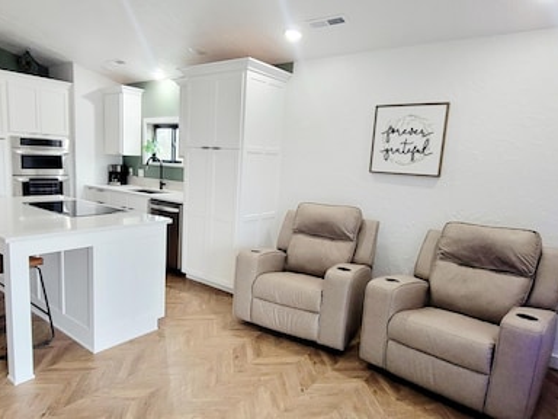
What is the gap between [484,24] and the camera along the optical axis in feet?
8.95

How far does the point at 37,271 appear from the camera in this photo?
2.95 m

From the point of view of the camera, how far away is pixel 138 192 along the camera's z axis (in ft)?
14.7

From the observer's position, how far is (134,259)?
104 inches

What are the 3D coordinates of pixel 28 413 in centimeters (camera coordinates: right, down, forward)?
(-126, 103, 190)

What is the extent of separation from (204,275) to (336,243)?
1.46 metres

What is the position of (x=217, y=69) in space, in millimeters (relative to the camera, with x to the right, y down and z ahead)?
(-566, -1265, 3535)

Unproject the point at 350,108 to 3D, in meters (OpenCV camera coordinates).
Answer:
(0.61, -0.88, 3.50)

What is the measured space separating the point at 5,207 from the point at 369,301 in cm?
276

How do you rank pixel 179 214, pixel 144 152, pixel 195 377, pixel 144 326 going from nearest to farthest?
pixel 195 377
pixel 144 326
pixel 179 214
pixel 144 152

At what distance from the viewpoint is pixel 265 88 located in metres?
3.61

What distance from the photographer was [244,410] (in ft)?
6.82

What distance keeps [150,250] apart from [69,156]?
3290mm

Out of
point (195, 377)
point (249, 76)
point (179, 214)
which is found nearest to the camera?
point (195, 377)

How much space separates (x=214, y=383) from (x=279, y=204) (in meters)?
2.05

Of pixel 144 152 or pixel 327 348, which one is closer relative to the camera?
pixel 327 348

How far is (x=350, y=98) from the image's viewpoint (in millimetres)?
3489

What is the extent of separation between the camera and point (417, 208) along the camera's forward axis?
3.25m

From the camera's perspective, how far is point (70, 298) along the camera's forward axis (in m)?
2.65

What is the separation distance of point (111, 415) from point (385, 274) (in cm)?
236

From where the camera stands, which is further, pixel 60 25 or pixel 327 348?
pixel 60 25

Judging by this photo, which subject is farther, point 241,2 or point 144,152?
point 144,152

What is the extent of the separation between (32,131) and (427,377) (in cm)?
505
